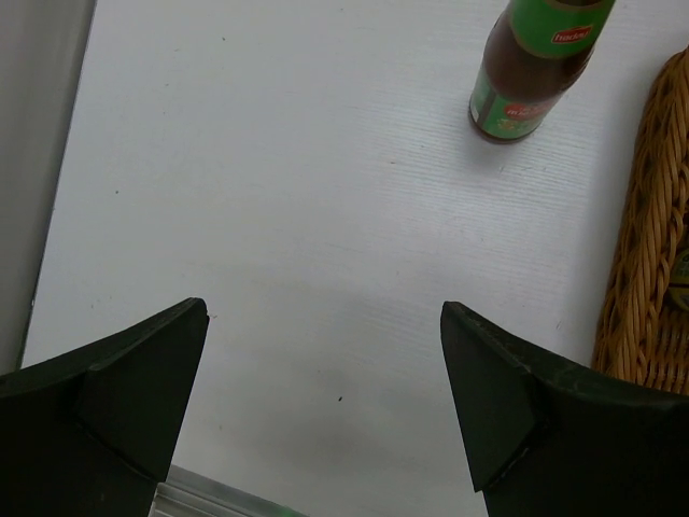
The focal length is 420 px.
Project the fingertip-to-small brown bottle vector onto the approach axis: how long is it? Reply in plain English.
11.2 cm along the approach axis.
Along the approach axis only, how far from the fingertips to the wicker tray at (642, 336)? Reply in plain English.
About 4.0 cm, forward only.
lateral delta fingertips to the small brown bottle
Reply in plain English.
That's 9.6 cm right.
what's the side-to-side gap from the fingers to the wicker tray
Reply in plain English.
Roughly 18.2 cm right.
